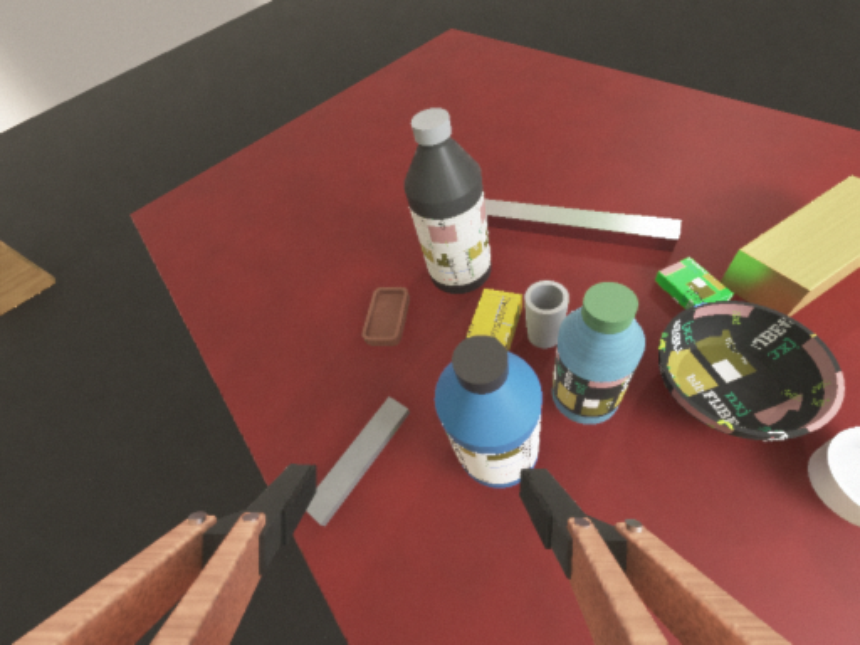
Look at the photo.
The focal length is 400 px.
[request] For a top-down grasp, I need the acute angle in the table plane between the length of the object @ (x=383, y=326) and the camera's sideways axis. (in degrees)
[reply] 81 deg
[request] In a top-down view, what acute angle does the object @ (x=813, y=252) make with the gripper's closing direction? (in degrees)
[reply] 31 deg
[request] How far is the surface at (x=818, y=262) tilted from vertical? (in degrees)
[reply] 90 deg
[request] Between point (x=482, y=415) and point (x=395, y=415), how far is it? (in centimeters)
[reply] 15.1 cm
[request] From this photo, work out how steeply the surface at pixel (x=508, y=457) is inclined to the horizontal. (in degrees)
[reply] 90 deg
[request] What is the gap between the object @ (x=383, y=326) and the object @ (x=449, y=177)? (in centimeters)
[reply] 3.0 cm
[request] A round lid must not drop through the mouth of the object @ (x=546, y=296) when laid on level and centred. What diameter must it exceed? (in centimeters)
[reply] 2.7 cm
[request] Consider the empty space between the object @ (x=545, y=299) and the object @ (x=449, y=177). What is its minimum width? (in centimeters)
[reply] 7.2 cm
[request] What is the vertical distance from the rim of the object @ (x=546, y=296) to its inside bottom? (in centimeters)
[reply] 5.5 cm
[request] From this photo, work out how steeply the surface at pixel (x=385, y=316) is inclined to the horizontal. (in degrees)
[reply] 0 deg
